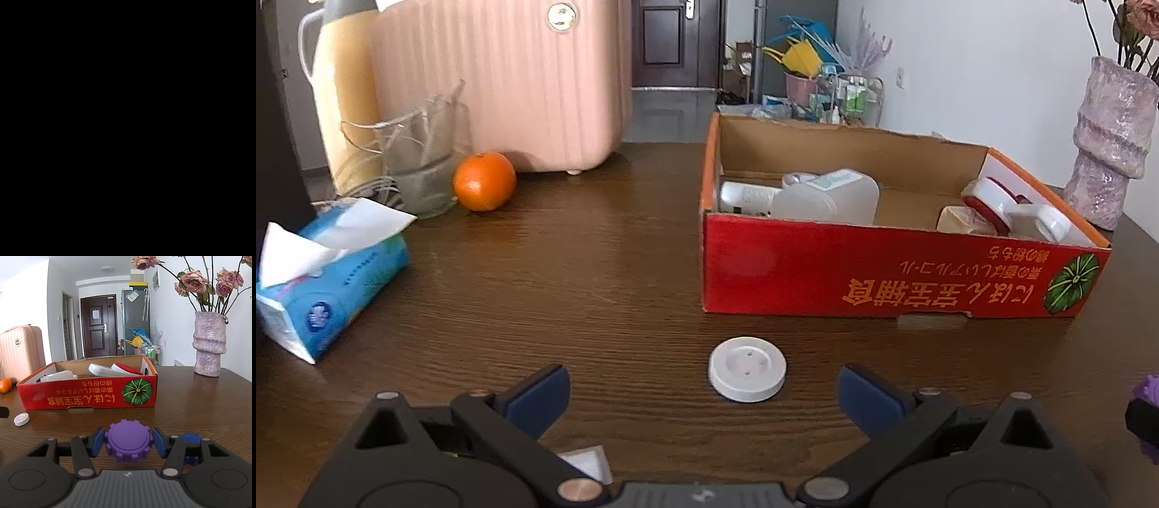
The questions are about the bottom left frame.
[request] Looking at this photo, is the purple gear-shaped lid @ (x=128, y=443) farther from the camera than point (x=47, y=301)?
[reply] No.
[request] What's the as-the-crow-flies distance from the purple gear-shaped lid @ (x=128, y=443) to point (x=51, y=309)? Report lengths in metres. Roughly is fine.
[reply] Roughly 3.19 m in a straight line.
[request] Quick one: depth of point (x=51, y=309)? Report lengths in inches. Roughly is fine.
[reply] Estimated at 96 in.
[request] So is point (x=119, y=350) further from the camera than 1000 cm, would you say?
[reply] No.
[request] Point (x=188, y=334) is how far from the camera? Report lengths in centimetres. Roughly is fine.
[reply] 110 cm.
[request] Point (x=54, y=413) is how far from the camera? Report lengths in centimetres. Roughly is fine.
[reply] That's 28 cm.
